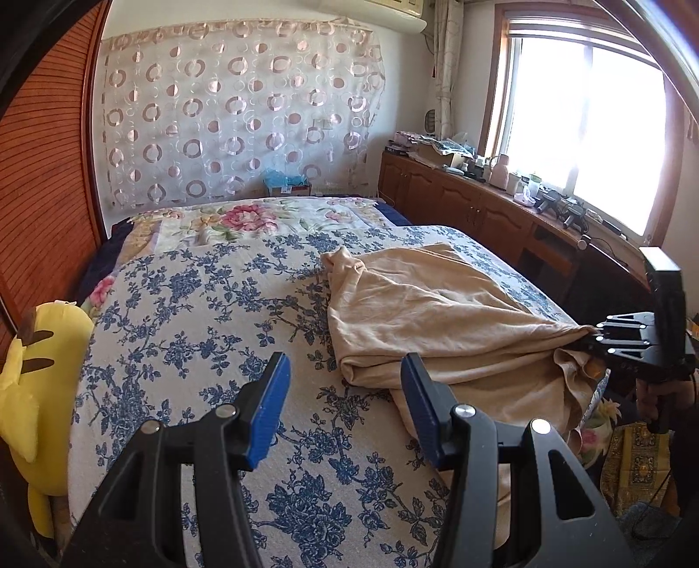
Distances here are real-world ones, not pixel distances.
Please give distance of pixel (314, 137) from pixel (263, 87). around 0.582 metres
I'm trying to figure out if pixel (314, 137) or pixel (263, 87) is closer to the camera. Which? pixel (263, 87)
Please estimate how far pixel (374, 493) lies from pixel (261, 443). around 0.129 metres
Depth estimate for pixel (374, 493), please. around 0.148 metres
